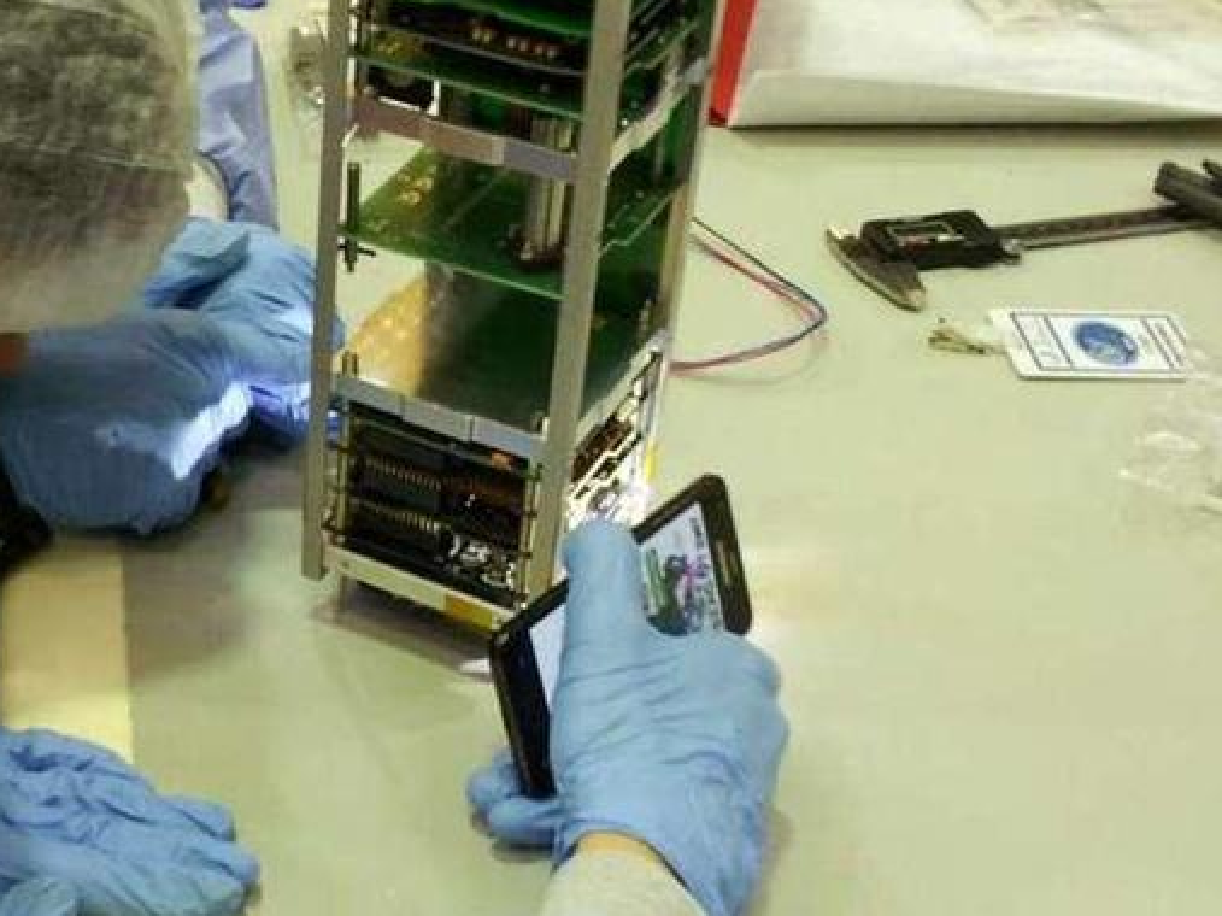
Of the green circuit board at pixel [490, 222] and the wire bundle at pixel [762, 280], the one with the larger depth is the wire bundle.
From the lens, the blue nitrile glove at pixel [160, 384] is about 117.6 cm away.
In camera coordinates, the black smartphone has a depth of 107.9 cm.
